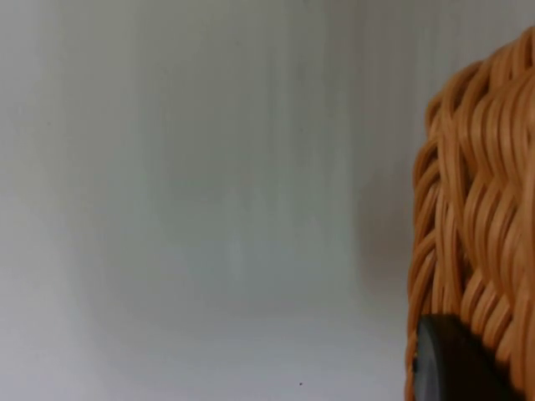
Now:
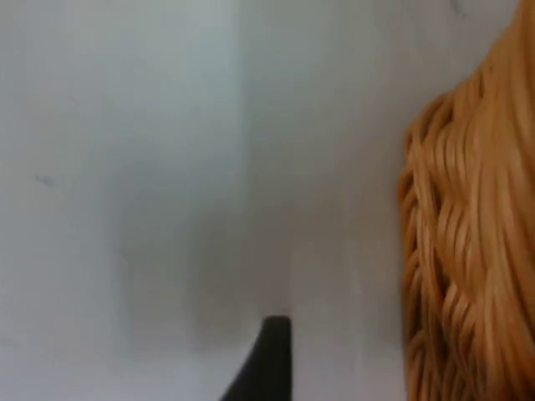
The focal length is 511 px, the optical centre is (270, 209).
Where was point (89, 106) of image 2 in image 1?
out of view
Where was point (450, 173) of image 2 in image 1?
moved
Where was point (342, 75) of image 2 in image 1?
out of view
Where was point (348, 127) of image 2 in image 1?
out of view
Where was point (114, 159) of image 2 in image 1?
out of view
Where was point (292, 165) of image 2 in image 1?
out of view
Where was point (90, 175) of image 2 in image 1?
out of view
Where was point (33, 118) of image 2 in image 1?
out of view
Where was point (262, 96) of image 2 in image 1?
out of view
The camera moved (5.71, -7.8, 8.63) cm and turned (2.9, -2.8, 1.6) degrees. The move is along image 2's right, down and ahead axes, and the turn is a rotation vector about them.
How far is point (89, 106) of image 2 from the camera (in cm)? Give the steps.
Match in image 1: out of view, so can't triangulate
Depth ~ 11.5 cm
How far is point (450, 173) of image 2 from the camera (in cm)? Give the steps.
Match in image 1: it moved, so can't triangulate
Depth ~ 11.6 cm
